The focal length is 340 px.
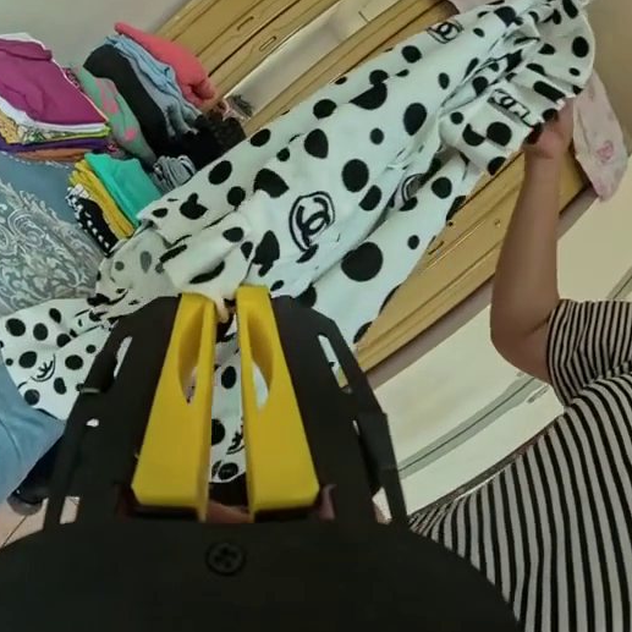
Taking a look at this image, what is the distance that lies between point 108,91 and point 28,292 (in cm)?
105.3

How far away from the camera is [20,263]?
0.494m

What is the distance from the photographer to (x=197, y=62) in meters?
1.166

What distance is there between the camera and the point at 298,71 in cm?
162.7

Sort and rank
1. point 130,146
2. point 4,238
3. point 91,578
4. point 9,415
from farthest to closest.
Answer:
1. point 130,146
2. point 4,238
3. point 9,415
4. point 91,578

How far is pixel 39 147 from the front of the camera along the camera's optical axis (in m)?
0.687

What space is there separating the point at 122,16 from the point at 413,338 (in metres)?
2.546

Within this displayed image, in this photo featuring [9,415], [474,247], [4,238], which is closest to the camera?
[9,415]

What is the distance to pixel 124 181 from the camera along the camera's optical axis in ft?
2.731

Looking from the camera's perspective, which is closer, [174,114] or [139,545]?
[139,545]

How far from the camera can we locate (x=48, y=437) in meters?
0.361

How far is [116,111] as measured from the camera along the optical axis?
1.017 metres

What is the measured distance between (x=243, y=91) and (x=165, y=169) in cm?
83.0

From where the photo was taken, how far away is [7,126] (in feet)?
1.879

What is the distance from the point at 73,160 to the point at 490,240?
2.244m

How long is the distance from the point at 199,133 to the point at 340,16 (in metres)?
1.227

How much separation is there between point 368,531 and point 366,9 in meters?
2.369

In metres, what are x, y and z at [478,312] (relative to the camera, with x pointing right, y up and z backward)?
(1.086, 0.015, -2.209)

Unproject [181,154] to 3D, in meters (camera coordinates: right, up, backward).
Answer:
(-0.533, 0.677, -1.255)

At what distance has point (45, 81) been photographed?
2.249ft

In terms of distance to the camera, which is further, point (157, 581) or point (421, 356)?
point (421, 356)

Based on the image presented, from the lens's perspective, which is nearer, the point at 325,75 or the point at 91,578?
the point at 91,578

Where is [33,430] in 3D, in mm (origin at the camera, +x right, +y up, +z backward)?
(-373, -168, -347)
